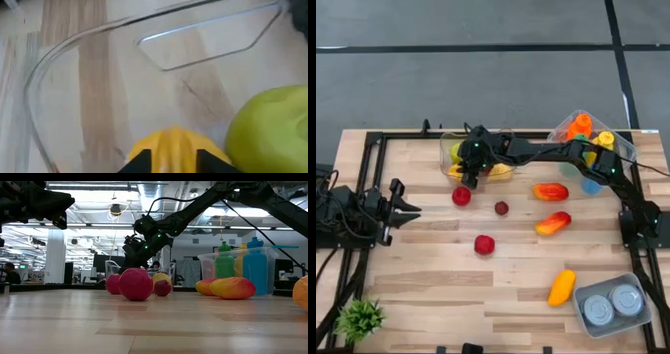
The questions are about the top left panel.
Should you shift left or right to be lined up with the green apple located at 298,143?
Right.
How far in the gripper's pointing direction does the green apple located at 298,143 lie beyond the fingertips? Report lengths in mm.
6 millimetres.
